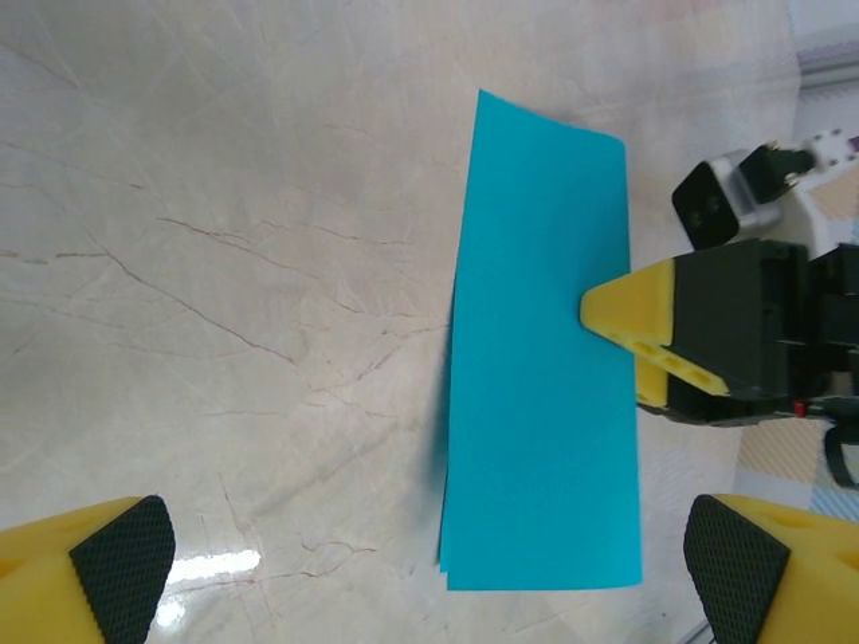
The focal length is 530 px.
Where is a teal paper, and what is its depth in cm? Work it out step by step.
Pixel: (541, 499)
Edge pixels: (540, 117), (540, 589)
Apparent span = 589 − 117 = 472 px
True span ≈ 20.7 cm
Depth = focal length × true span ÷ apparent span = 530 × 20.7 ÷ 472 = 23.2 cm
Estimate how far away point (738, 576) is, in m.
0.078
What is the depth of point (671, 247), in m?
0.398
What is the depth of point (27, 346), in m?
0.112
